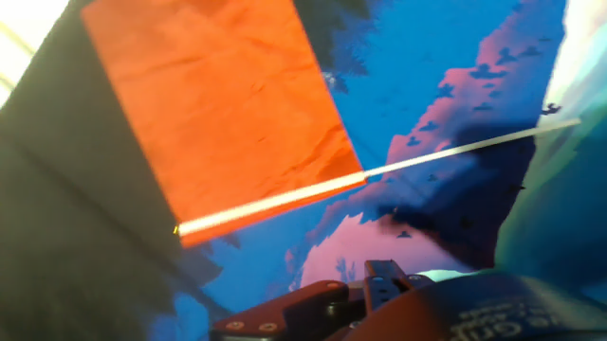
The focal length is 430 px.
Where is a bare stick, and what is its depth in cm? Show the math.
Location: (466, 150)
Edges: (176, 230), (570, 118)
Size in the image = √((570 − 176)² + (230 − 118)²) = 410 px
True size ≈ 39.7 cm
Distance = focal length × true size ÷ size in the image = 430 × 39.7 ÷ 410 = 41.6 cm
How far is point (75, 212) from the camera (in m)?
0.463
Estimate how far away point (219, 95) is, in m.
0.426
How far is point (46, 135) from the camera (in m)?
0.455
